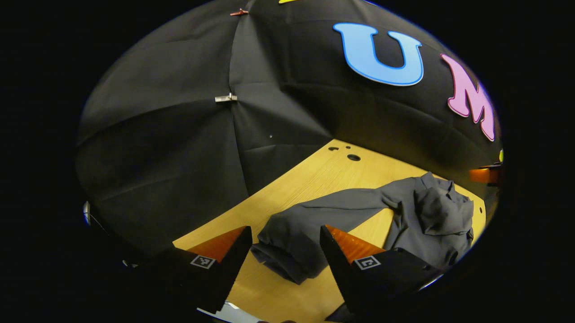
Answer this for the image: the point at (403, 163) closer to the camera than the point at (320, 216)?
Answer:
no
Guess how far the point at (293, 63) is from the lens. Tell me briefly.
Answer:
0.47 m or so.
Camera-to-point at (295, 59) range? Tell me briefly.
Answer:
0.45 m from the camera.
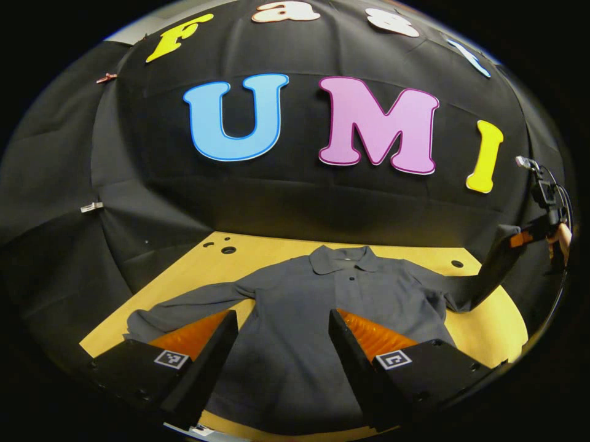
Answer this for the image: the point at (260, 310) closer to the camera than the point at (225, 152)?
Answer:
yes
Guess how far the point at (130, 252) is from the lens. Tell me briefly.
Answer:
0.60 m or so.
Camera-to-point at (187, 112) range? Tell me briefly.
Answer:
0.48 m from the camera.
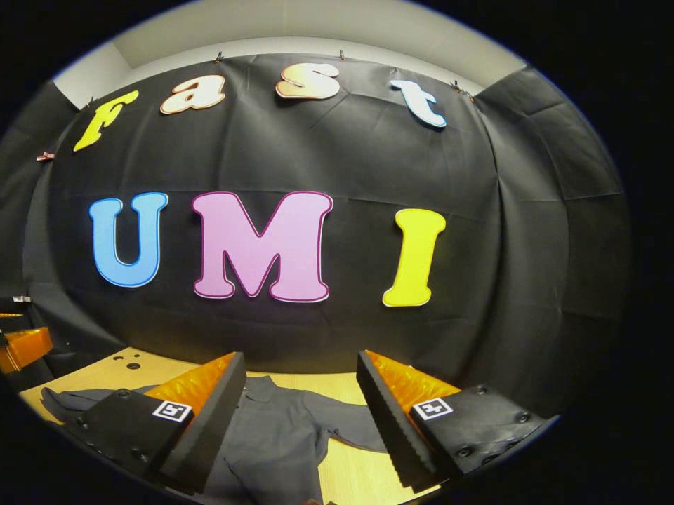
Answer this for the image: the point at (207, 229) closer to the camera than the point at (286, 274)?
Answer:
yes
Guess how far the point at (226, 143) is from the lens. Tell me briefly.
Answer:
0.40 m or so.
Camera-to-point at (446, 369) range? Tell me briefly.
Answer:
0.67 m from the camera.
